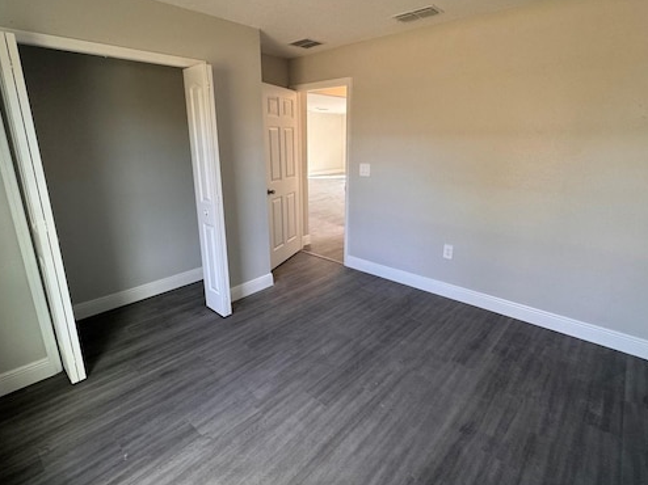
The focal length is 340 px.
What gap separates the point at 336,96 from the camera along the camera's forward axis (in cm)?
743

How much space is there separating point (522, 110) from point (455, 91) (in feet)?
1.93

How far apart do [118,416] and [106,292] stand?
4.92 feet

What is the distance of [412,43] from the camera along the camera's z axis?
10.2ft

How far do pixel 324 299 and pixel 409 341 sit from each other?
98cm

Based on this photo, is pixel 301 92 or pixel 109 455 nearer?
pixel 109 455

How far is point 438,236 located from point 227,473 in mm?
2625

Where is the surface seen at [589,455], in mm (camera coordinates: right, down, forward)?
(1357, 1081, 1817)

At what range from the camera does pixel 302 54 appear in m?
3.89

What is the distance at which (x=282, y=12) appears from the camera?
101 inches

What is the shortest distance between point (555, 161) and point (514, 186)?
1.11ft

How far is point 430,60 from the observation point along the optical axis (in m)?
3.03

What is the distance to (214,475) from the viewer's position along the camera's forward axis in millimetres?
1702

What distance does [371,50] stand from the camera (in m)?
3.37

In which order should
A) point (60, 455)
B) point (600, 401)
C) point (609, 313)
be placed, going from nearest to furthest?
1. point (60, 455)
2. point (600, 401)
3. point (609, 313)

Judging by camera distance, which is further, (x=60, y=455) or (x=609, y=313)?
(x=609, y=313)

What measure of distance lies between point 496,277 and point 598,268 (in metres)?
0.74

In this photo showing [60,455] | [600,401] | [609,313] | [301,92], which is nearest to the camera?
[60,455]

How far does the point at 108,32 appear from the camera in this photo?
2.16 meters

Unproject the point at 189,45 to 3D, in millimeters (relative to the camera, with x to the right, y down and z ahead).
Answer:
(-1065, -1572, 2576)

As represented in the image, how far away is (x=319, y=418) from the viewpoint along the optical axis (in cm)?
203

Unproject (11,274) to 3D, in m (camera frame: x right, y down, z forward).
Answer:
(-1.94, 0.19, 2.08)

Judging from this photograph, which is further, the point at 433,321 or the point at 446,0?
the point at 433,321
